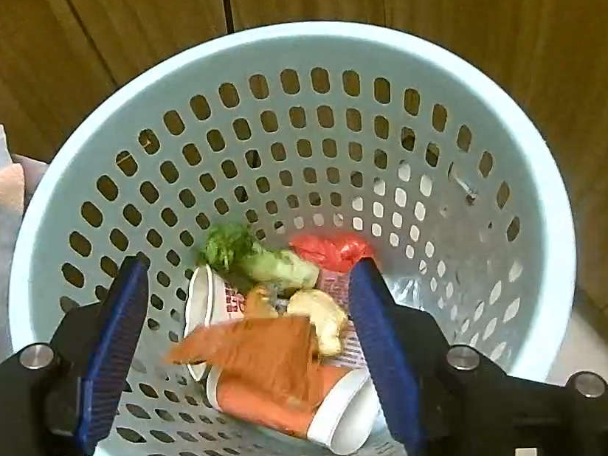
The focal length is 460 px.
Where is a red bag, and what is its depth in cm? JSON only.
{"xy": [331, 249], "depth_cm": 37.7}
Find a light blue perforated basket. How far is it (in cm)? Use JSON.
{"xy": [512, 153], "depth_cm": 18.8}
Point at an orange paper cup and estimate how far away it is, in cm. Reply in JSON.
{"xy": [288, 415], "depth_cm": 25.7}
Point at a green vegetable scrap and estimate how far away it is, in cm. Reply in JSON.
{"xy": [254, 257], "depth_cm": 35.7}
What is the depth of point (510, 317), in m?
0.165
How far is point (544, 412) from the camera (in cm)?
6.1
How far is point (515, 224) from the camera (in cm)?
19.1
